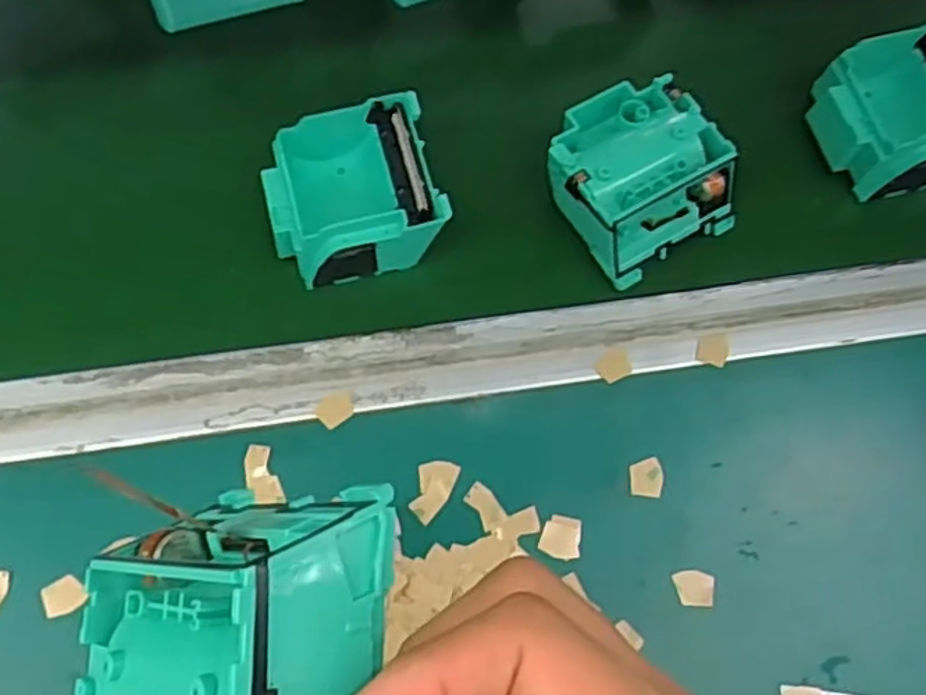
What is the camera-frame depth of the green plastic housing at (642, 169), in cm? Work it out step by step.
Opposite edges: (576, 104), (665, 259)
Real size parallel to the image plane: about 8.6 cm
Apparent size = sqrt((665 - 576)^2 + (259 - 104)^2) = 179 px
Focal length: about 830 px
Distance = focal length * real size / apparent size = 830 * 8.6 / 179 = 39.9 cm
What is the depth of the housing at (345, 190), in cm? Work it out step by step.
Opposite edges: (274, 245), (448, 196)
Real size parallel to the image plane: about 8.6 cm
Apparent size = sqrt((448 - 274)^2 + (245 - 196)^2) = 181 px
Distance = focal length * real size / apparent size = 830 * 8.6 / 181 = 39.4 cm
